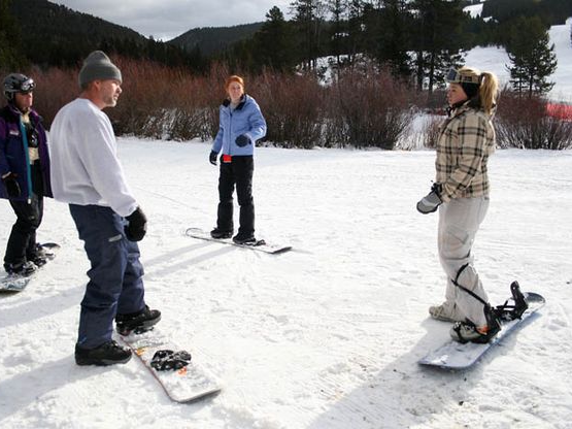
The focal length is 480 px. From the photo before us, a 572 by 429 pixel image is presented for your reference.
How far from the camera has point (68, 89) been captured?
1912 centimetres

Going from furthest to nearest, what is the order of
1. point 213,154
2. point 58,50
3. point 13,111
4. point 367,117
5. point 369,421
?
1. point 58,50
2. point 367,117
3. point 213,154
4. point 13,111
5. point 369,421

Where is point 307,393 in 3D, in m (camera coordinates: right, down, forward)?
(0.13, 1.05, 2.82)

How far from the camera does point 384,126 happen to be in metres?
16.0

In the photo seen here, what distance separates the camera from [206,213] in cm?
716

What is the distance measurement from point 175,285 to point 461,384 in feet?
8.58

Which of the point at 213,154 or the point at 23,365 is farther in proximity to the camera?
the point at 213,154

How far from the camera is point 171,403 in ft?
8.82

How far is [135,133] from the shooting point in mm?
17687

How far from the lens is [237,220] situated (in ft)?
21.9

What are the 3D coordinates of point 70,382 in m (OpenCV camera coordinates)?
(-1.31, 1.01, 2.89)

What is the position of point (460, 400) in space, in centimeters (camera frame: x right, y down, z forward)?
(99, 105, 274)

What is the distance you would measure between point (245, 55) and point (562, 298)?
4434cm

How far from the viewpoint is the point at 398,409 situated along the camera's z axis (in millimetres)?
2673

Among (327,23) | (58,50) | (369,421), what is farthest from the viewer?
(58,50)

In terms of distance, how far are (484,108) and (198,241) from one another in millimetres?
3718

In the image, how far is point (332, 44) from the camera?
4352 cm

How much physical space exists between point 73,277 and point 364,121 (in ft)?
41.7

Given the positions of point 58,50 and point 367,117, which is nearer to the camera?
point 367,117

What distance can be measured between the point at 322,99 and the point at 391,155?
161 inches

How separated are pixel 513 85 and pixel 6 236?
32.6 m

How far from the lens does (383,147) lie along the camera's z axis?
16.2 metres

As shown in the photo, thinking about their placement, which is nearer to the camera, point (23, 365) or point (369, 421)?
point (369, 421)
